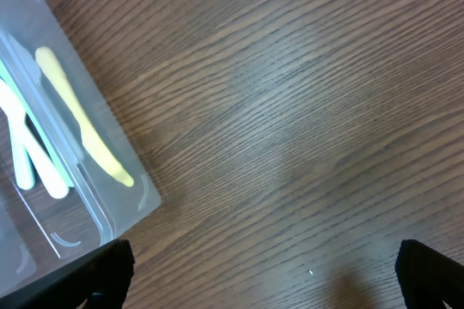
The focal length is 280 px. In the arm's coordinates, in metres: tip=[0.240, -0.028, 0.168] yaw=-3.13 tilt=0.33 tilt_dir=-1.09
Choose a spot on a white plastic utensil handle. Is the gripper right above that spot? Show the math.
White plastic utensil handle: at (2, 93)
Going straight down, the gripper lands at: (290, 166)
Error right in the picture ≈ -0.319 m
Error up in the picture ≈ 0.072 m
Picture right, in the arm's axes = (cos(yaw), sin(yaw)) = (cos(-3.13), sin(-3.13)) = (-1.000, -0.012)
Picture up, in the arm's axes = (-sin(yaw), cos(yaw)) = (0.012, -1.000)
Move = error right × picture right + error up × picture up = -0.319 × (-1.000, -0.012) + 0.072 × (0.012, -1.000) = (0.320, -0.068) m
Goal = tip + move = (0.240, -0.028) + (0.320, -0.068) = (0.560, -0.096) m
Distance to move = √(0.320² + (-0.068)²) = 0.327 m
Lined up (within 0.02 m)? 0.327 ≥ 0.02, so no
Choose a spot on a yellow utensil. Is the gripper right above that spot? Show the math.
Yellow utensil: at (97, 149)
Going straight down, the gripper lands at: (290, 166)
Error right in the picture ≈ -0.201 m
Error up in the picture ≈ 0.012 m
Picture right, in the arm's axes = (cos(yaw), sin(yaw)) = (cos(-3.13), sin(-3.13)) = (-1.000, -0.012)
Picture up, in the arm's axes = (-sin(yaw), cos(yaw)) = (0.012, -1.000)
Move = error right × picture right + error up × picture up = -0.201 × (-1.000, -0.012) + 0.012 × (0.012, -1.000) = (0.201, -0.010) m
Goal = tip + move = (0.240, -0.028) + (0.201, -0.010) = (0.441, -0.038) m
Distance to move = √(0.201² + (-0.010)²) = 0.201 m
Lined up (within 0.02 m)? 0.201 ≥ 0.02, so no
